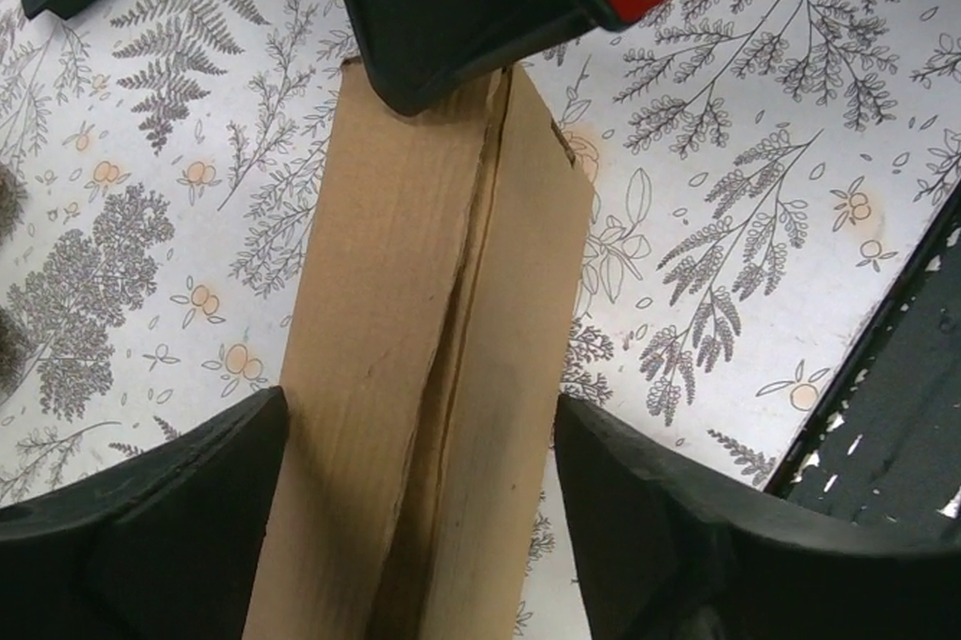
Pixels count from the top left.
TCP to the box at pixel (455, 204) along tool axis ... 2.9 cm
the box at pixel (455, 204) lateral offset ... right: 0.9 cm
